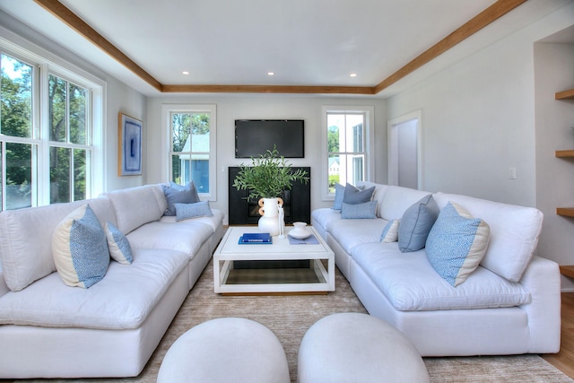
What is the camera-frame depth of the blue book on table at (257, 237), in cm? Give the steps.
Edges: (239, 238), (272, 238)
Real span across the view ≈ 31.8 cm
Span in the image = 272 - 239 = 33 px
Focal length ≈ 280 px
Distance from the camera = focal length · real span / span in the image = 280 · 31.8 / 33 = 269.8 cm
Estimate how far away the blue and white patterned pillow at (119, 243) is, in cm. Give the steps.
Edges: (111, 223), (121, 263)
Real span across the view ≈ 29.2 cm
Span in the image = √((121 - 111)² + (263 - 223)²) = 41 px
Distance from the camera = focal length · real span / span in the image = 280 · 29.2 / 41 = 199.4 cm
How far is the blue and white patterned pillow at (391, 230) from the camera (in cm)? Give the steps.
Edges: (390, 220), (390, 242)
Real span across the view ≈ 19.6 cm
Span in the image = 242 - 220 = 22 px
Distance from the camera = focal length · real span / span in the image = 280 · 19.6 / 22 = 249.5 cm
